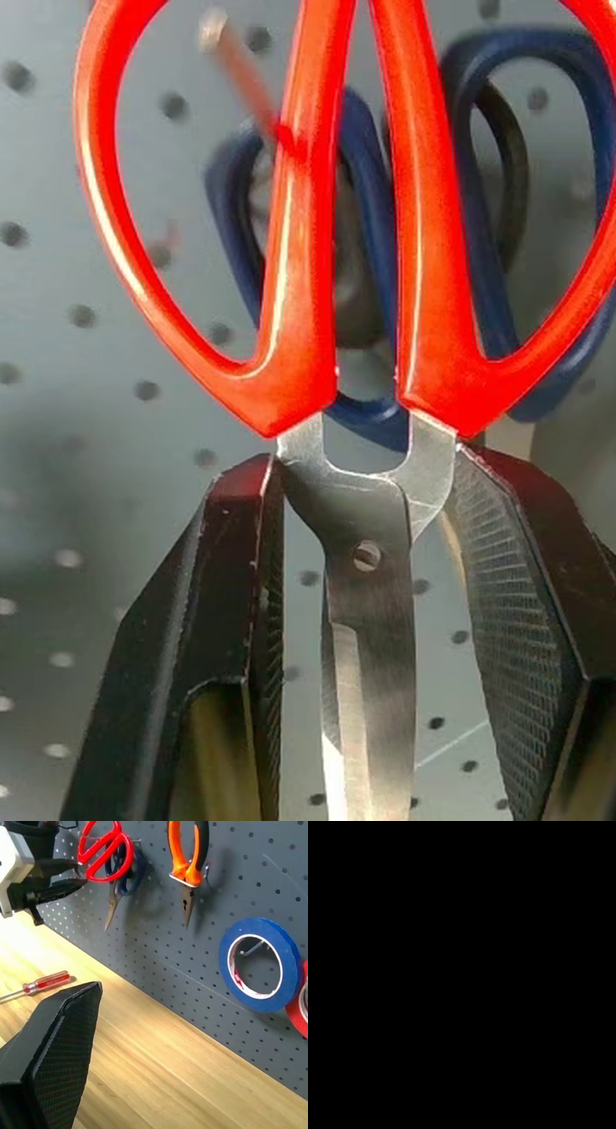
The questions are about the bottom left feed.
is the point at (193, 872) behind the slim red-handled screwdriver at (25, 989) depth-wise nope
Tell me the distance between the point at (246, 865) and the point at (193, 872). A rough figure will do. approximately 6 centimetres
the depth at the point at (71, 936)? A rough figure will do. approximately 71 centimetres
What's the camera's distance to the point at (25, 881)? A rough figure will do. approximately 39 centimetres
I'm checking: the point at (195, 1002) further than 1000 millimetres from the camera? nope
